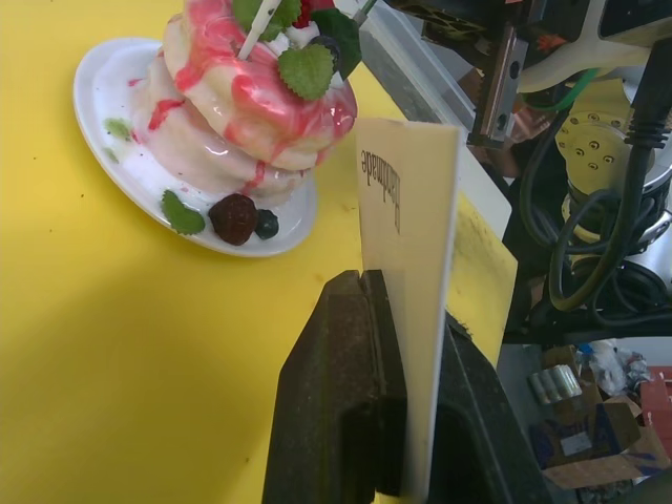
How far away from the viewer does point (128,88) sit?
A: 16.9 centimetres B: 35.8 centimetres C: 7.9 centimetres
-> A
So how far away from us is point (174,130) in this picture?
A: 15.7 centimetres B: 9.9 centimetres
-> A
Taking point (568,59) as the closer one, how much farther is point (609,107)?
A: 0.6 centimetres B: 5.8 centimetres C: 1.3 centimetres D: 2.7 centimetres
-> B
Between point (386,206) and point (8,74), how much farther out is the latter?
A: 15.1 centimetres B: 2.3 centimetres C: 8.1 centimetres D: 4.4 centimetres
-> C
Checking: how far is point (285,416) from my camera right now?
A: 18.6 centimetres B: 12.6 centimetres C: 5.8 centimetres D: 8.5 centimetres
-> C
